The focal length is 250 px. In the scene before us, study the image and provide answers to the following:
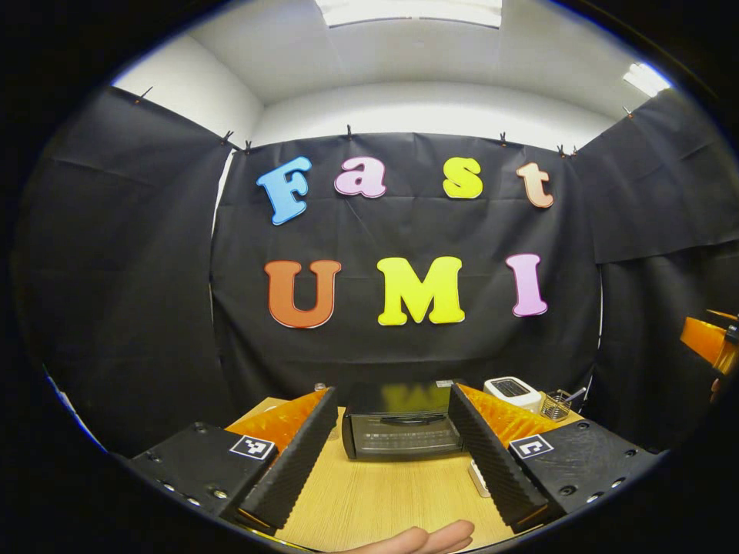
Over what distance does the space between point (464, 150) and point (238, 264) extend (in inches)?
47.10

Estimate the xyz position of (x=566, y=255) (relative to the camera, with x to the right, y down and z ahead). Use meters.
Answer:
(0.837, -0.110, 0.802)

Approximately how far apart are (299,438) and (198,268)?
1.004m

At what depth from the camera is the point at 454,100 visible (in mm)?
1252

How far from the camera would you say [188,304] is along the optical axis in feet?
2.513

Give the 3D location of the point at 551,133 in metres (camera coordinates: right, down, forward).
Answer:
(1.102, -1.053, 0.965)

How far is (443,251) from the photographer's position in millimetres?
949

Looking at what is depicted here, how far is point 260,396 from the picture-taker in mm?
890

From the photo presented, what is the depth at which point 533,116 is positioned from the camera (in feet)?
3.422

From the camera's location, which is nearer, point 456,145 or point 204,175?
point 204,175

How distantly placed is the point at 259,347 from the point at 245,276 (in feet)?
1.090

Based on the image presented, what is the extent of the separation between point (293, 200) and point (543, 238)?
1089 millimetres

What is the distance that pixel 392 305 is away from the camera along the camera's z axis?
0.916 m

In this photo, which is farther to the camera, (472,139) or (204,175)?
(472,139)

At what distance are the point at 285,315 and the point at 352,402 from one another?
52.2 centimetres

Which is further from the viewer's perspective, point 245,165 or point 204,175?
point 245,165

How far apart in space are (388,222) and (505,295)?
57.3 cm

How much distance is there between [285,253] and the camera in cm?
96.5

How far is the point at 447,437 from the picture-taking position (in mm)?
442

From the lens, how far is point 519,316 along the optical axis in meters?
0.821

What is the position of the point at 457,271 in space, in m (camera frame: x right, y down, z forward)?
(0.345, -0.027, 0.923)
